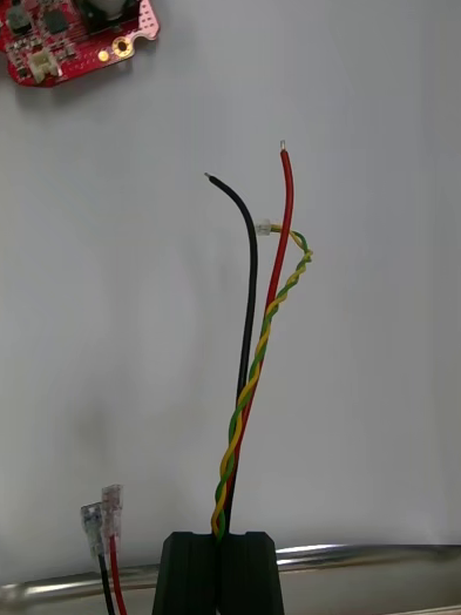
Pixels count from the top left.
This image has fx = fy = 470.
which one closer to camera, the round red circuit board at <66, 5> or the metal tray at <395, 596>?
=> the round red circuit board
